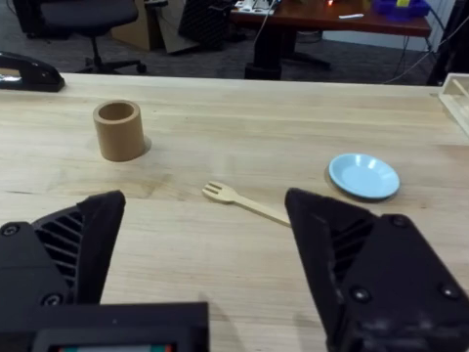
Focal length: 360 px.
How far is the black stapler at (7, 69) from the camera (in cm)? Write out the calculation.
Real size ≈ 6.0 cm
Edge pixels: (6, 88), (9, 52)
Size in pixels = √((9 − 6)² + (88 − 52)²) = 36 px
Distance from the camera = focal length × real size ÷ size in pixels = 360 × 6.0 ÷ 36 = 60.0 cm
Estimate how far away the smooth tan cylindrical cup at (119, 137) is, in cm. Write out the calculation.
Real size ≈ 7.8 cm
Edge pixels: (115, 101), (123, 160)
Size in pixels = √((123 − 115)² + (160 − 101)²) = 60 px
Distance from the camera = focal length × real size ÷ size in pixels = 360 × 7.8 ÷ 60 = 46.8 cm
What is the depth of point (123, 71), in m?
2.58
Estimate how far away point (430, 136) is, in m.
0.51
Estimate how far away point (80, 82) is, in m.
0.63
